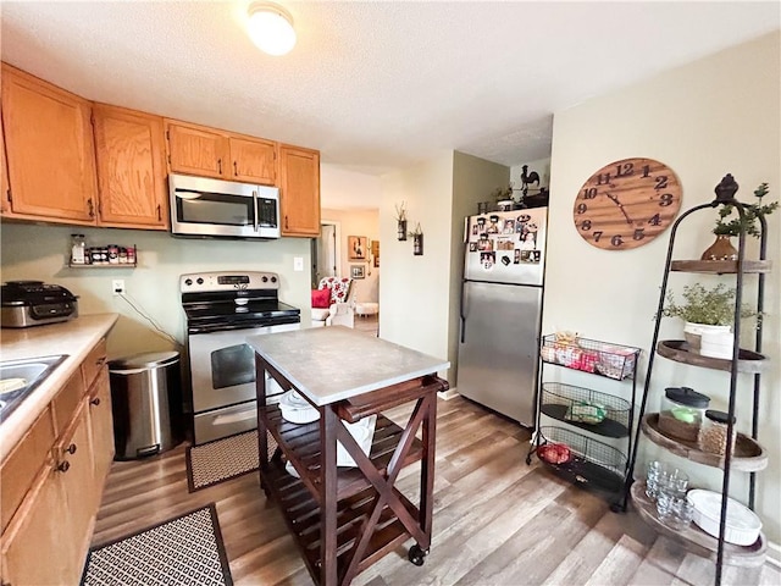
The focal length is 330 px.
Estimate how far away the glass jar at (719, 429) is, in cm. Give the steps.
Edge pixels: (716, 410), (716, 455)
Real span ≈ 20.3 cm
Span in pixels = 455 − 410 = 45 px
Depth = focal length × real span ÷ span in pixels = 330 × 20.3 ÷ 45 = 148.9 cm
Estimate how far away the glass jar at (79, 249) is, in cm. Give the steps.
Edge pixels: (78, 233), (78, 265)
Real span ≈ 21.5 cm
Span in pixels = 265 − 233 = 32 px
Depth = focal length × real span ÷ span in pixels = 330 × 21.5 ÷ 32 = 221.7 cm
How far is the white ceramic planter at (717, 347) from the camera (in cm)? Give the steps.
Edge pixels: (700, 345), (733, 345)
Real span ≈ 14.5 cm
Span in pixels = 733 − 700 = 33 px
Depth = focal length × real span ÷ span in pixels = 330 × 14.5 ÷ 33 = 145.0 cm
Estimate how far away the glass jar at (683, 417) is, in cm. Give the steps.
Edge pixels: (691, 388), (674, 438)
Real span ≈ 24.8 cm
Span in pixels = √((691 − 674)² + (438 − 388)²) = 53 px
Depth = focal length × real span ÷ span in pixels = 330 × 24.8 ÷ 53 = 154.4 cm
